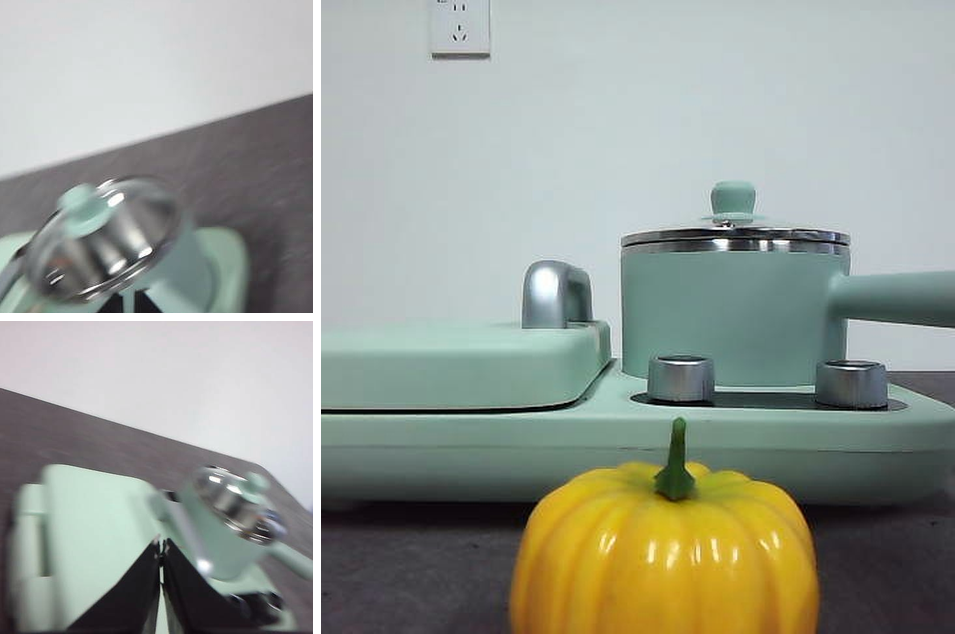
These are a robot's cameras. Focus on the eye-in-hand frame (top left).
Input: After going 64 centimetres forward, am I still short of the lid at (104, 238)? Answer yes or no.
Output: no
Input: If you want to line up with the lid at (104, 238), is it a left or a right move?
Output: left
